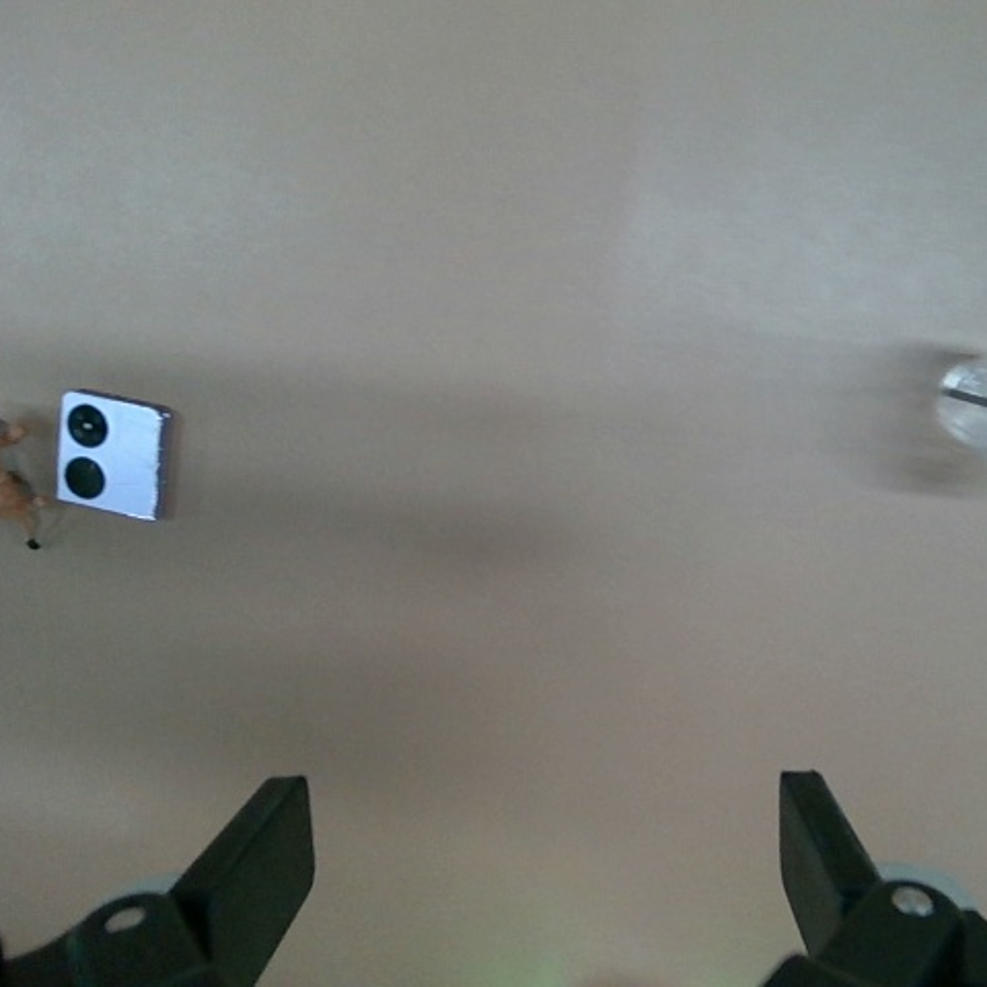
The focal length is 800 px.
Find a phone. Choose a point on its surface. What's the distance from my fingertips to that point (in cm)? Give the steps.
Where the fingertips would meet: pixel (546, 786), depth ≈ 16.4 cm
Phone: pixel (114, 455), depth ≈ 58.1 cm
Forward = object depth - fingertip depth = 58.1 - 16.4 = 41.7 cm
Right of the fingertips ≈ -34.6 cm
Down from the fingertips ≈ -9.0 cm
Distance = √(forward² + right² + down²) = √(41.7² + (-34.6)² + (-9.0)²) = 54.9 cm
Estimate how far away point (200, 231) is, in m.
0.560
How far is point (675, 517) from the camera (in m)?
0.581
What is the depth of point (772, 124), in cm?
51.9
